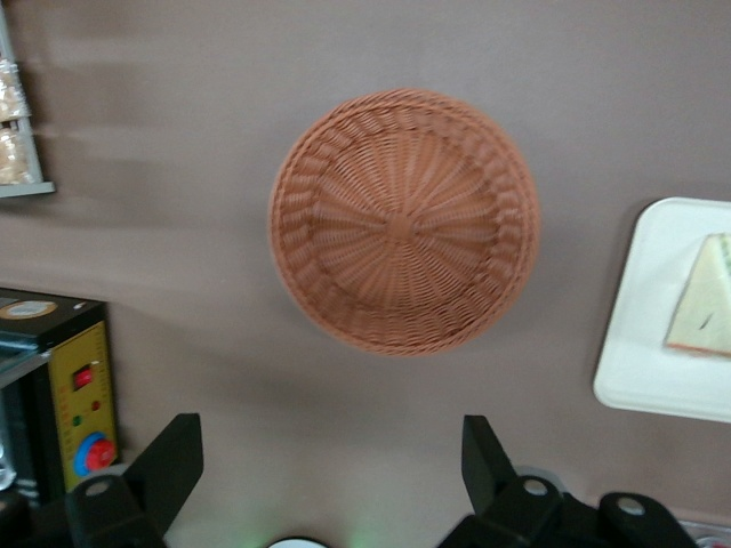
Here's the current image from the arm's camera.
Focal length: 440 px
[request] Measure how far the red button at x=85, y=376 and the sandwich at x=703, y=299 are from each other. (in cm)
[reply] roughly 77.5 cm
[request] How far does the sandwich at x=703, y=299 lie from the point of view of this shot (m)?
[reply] About 0.515 m from the camera.
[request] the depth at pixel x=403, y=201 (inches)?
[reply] About 20.1 in.
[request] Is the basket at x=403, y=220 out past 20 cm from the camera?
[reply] Yes
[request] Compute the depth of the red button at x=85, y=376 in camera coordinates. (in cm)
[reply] The camera is 58.0 cm from the red button at x=85, y=376.
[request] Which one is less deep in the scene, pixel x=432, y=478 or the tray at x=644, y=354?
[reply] That's the tray at x=644, y=354.
